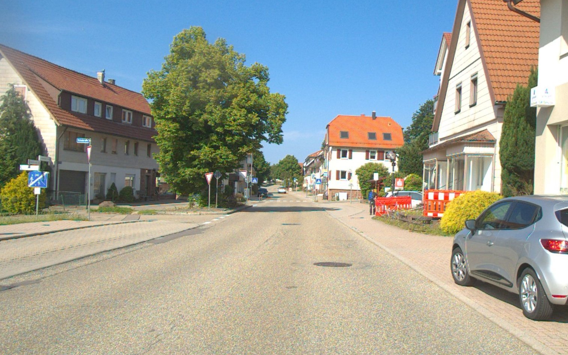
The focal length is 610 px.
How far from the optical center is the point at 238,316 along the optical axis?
749cm

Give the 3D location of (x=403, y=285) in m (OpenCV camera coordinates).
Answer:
(1.98, 1.70, 9.89)

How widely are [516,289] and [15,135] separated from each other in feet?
141

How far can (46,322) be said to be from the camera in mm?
7016

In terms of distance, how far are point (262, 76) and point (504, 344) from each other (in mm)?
40331

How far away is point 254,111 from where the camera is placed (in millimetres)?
44200

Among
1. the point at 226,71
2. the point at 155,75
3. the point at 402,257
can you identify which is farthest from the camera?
the point at 155,75

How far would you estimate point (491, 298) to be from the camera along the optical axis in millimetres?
8601

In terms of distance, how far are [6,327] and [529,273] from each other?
6106 millimetres

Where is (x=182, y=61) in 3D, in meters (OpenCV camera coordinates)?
(-6.92, -7.53, 41.86)

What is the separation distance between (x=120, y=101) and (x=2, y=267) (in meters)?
46.9

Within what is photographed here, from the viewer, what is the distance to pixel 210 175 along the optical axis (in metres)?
39.6

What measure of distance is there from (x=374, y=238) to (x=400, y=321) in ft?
40.5

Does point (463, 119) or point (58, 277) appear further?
point (463, 119)

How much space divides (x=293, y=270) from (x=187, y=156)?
29.8m

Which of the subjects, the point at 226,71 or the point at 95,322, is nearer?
the point at 95,322

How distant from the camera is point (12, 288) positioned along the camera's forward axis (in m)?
9.67

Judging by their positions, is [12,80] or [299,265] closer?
[299,265]

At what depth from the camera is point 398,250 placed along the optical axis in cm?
1530

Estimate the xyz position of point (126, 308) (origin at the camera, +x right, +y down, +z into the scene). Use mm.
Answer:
(-2024, 1617, 7892)

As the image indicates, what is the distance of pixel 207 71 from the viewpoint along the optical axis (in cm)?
4016

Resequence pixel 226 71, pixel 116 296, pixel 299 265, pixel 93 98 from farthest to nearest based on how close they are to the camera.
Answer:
pixel 93 98
pixel 226 71
pixel 299 265
pixel 116 296

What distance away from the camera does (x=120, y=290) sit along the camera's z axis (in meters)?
9.36
